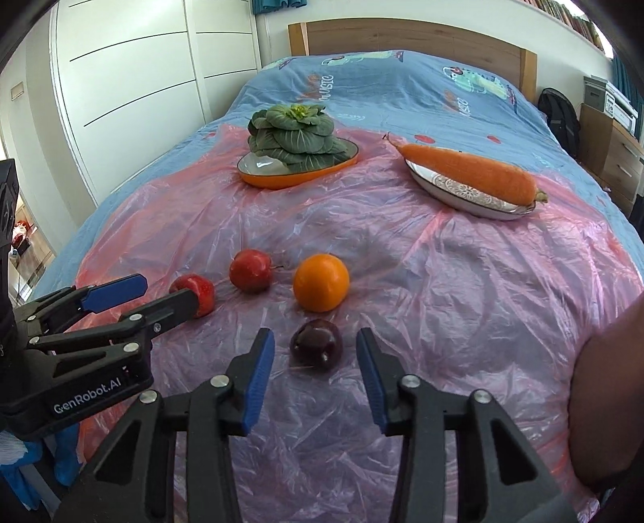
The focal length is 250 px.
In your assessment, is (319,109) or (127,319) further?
(319,109)

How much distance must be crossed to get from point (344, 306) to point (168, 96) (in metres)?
1.20

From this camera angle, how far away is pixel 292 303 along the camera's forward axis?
0.17m

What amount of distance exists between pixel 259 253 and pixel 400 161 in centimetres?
22.6

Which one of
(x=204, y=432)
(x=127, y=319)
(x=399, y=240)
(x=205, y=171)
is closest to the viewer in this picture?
(x=204, y=432)

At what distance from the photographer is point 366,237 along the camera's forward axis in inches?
7.82

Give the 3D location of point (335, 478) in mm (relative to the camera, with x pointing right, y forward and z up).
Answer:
(10, 91, -104)

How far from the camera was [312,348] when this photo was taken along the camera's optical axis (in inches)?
5.17

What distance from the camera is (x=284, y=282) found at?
0.615 feet

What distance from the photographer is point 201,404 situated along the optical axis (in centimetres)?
6.4

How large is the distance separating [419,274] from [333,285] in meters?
0.06

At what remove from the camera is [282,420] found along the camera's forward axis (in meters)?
0.12

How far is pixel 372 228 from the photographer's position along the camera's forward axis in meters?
0.20

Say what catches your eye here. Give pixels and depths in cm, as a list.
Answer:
- dark plum (316, 349): 13.1 cm

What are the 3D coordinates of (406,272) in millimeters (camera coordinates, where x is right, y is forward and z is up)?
(65, 168, -2)

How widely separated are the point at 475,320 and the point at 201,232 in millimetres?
245

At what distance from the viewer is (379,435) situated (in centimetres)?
10.5

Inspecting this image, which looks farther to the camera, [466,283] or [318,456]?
[466,283]
